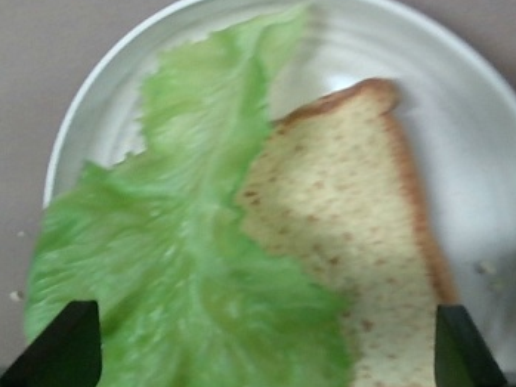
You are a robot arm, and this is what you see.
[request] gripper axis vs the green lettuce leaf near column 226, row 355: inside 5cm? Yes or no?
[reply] Yes.
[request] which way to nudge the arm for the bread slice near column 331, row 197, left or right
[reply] Right.
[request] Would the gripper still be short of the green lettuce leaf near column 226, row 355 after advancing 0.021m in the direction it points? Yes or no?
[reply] No.
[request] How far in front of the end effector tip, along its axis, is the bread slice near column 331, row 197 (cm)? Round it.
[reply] Approximately 4cm.
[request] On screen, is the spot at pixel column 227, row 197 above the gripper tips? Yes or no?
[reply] Yes.
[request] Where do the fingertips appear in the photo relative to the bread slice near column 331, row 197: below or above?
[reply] Below.
